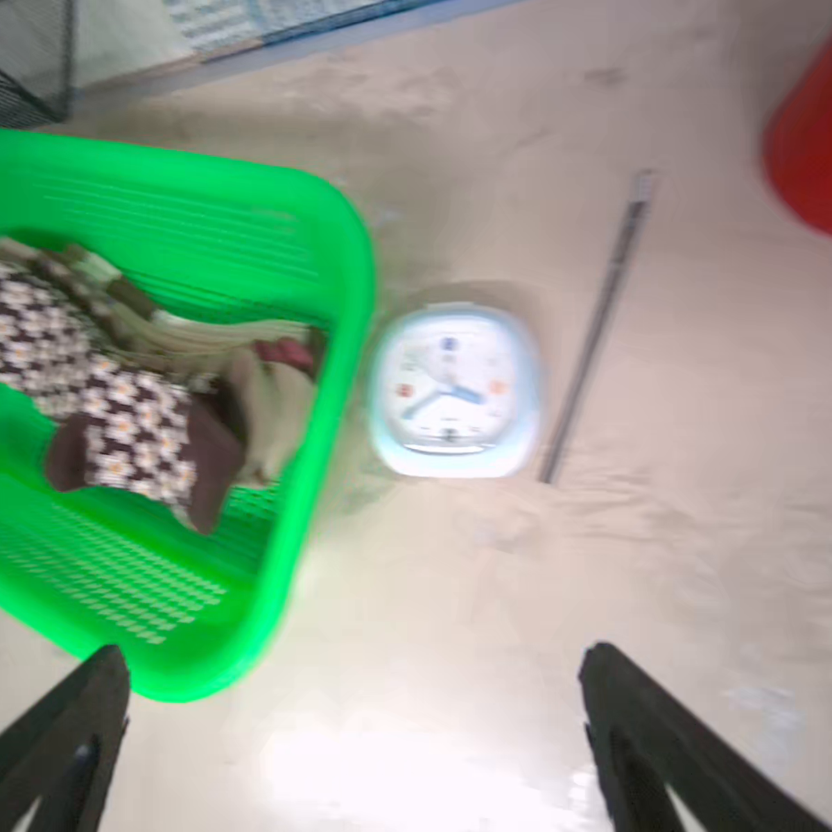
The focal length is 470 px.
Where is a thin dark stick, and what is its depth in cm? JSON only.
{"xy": [597, 324], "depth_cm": 28.7}
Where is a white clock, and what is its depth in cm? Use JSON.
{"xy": [453, 392], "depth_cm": 27.6}
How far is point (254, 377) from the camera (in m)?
0.269
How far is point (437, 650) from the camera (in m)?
0.288
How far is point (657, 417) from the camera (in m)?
0.270
